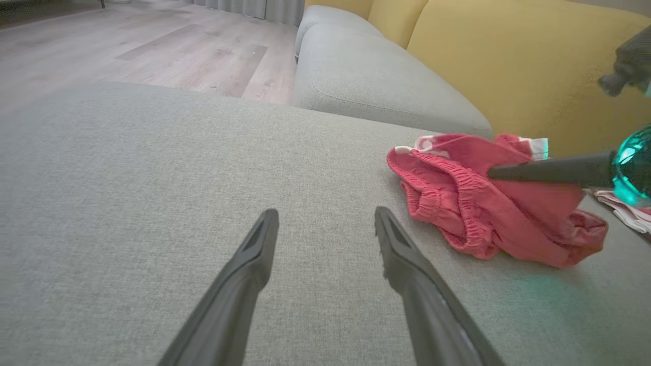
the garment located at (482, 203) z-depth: 21.1 centimetres
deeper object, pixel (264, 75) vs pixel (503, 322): pixel (264, 75)
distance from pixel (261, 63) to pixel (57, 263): 187.5 centimetres
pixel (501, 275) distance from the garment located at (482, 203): 6.7 centimetres
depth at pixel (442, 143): 24.0 centimetres
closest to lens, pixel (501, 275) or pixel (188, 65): pixel (501, 275)
